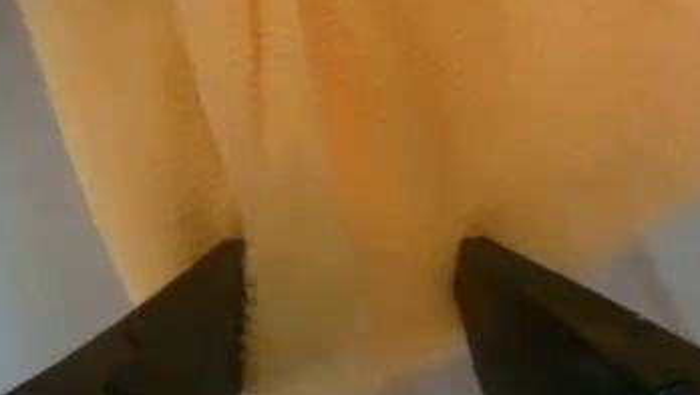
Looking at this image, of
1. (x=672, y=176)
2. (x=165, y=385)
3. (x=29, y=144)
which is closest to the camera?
(x=165, y=385)

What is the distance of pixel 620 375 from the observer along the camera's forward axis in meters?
0.067

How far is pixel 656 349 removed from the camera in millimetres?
72

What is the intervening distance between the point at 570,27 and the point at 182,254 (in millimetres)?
80

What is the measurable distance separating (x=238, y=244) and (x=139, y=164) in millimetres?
29

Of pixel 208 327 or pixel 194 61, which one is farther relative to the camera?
pixel 194 61

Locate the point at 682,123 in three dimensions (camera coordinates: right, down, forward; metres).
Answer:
(0.054, -0.012, 0.111)

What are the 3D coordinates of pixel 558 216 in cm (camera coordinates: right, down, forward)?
(3.5, 0.3, 11.6)

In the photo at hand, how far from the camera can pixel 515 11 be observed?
11.8 cm

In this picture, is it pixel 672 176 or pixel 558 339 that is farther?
pixel 672 176

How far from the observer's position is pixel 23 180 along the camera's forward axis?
137 mm

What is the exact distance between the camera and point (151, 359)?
0.212 feet

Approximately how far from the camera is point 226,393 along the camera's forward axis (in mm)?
86

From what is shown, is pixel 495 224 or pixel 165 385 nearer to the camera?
pixel 165 385

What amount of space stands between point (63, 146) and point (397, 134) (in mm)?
73

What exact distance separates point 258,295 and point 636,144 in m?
0.070

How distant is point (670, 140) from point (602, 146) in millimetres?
10

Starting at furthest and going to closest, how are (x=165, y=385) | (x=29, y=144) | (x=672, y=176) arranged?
(x=29, y=144)
(x=672, y=176)
(x=165, y=385)

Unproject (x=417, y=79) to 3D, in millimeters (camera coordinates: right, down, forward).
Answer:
(12, -22, 120)

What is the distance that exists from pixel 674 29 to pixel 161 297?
0.094 m

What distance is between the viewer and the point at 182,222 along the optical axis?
11.6cm

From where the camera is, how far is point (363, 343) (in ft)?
0.390

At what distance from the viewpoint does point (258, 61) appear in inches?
4.55
